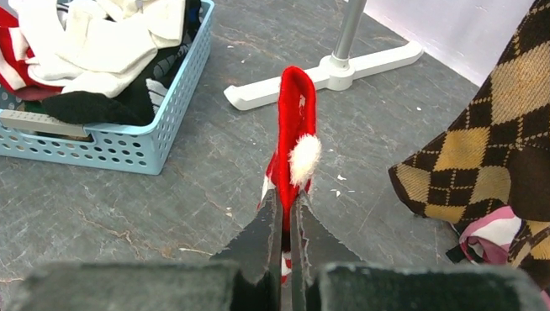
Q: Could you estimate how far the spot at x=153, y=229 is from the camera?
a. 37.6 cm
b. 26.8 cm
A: a.
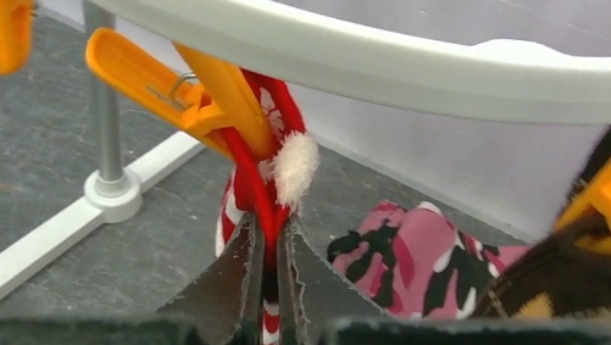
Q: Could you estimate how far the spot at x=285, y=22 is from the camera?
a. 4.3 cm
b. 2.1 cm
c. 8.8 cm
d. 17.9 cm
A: c.
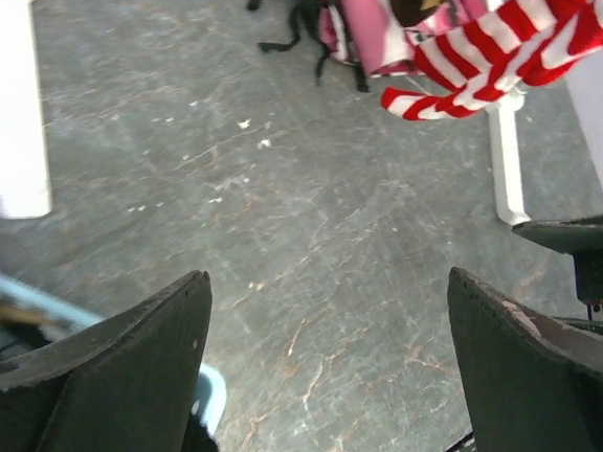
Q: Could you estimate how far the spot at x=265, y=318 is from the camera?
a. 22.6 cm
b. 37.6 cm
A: b.
